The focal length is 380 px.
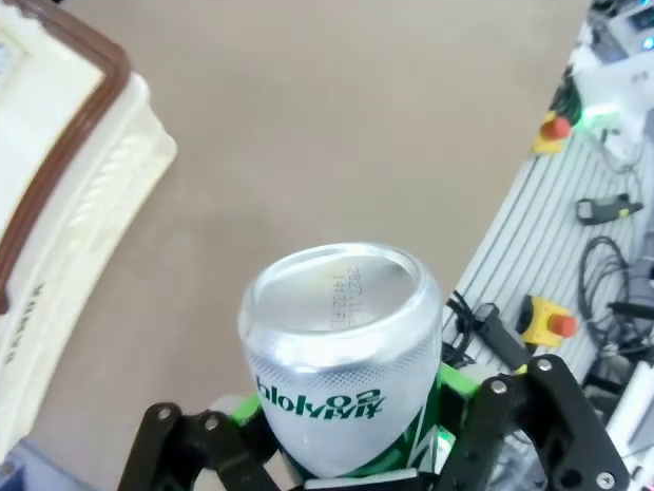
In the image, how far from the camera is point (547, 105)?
470mm

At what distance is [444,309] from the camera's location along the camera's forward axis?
0.60 m

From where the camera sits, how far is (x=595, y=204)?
2.082 ft

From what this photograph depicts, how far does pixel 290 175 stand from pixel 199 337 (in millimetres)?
189

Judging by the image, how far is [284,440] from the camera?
10.3cm

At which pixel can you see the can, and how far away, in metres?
(341, 353), 0.084 metres

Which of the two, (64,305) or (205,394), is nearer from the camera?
(64,305)

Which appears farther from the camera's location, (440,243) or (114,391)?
(440,243)

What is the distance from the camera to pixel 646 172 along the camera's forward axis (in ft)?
2.36

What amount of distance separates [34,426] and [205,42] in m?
0.48

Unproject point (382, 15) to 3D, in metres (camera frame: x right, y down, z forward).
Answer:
(0.068, -0.281, 0.405)

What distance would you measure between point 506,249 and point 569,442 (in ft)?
1.96

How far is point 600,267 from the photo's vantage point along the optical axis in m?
0.68

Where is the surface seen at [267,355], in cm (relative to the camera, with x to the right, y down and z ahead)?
(-1.4, 2.7, 8.9)

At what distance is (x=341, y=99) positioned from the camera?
39.6cm

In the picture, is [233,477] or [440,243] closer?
[233,477]

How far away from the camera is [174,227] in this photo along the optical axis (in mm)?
358

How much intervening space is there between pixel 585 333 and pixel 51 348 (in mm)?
915
